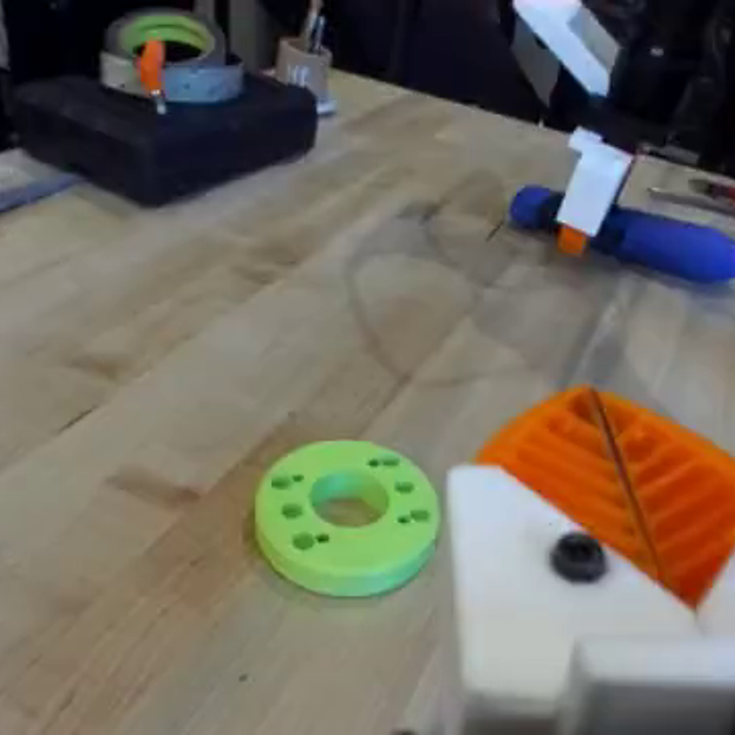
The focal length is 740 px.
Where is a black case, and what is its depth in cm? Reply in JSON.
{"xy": [154, 156], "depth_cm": 59.0}
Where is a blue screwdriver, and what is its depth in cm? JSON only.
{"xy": [678, 248], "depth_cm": 62.8}
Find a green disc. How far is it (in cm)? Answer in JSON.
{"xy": [348, 511], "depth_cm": 37.4}
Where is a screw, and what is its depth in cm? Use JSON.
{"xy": [578, 554], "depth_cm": 11.3}
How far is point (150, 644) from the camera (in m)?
0.30
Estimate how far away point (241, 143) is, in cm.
67.0
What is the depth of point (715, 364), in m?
0.54
